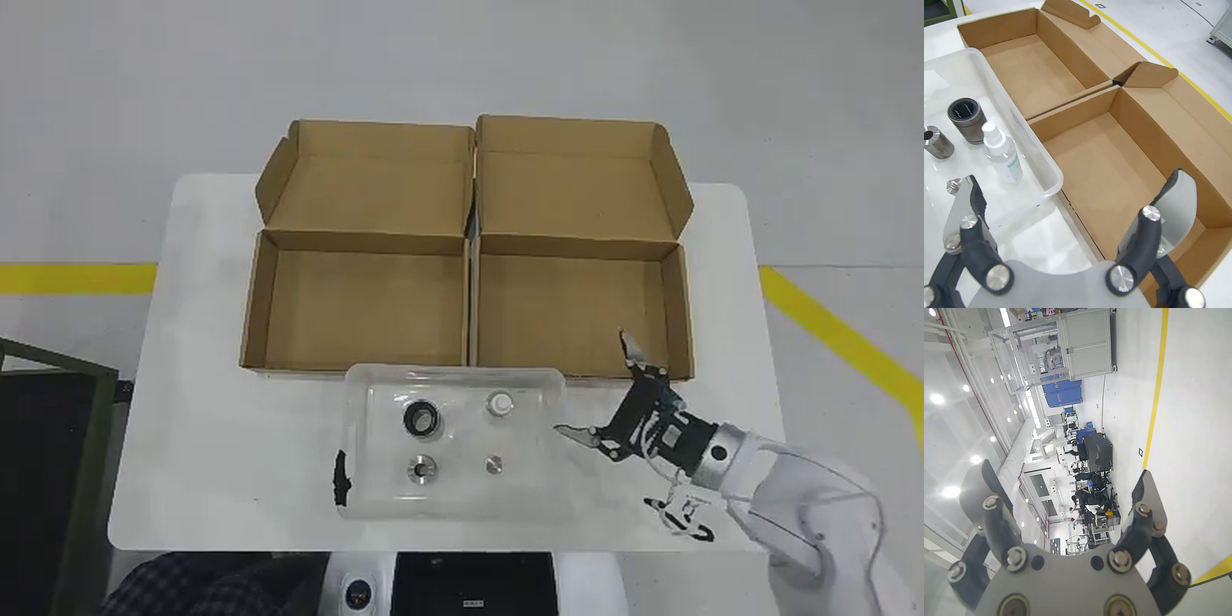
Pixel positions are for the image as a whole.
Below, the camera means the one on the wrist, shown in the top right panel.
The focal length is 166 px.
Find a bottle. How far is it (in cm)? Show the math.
Location: (1002, 154)
Edges: (987, 156), (1015, 148)
Apparent size = sqrt((1015 - 987)^2 + (156 - 148)^2) = 29 px
Real size: about 3.6 cm
Distance from the camera = focal length * real size / apparent size = 166 * 3.6 / 29 = 20.6 cm
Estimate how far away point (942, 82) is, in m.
0.296
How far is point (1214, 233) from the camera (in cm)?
26.5
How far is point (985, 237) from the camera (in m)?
0.078
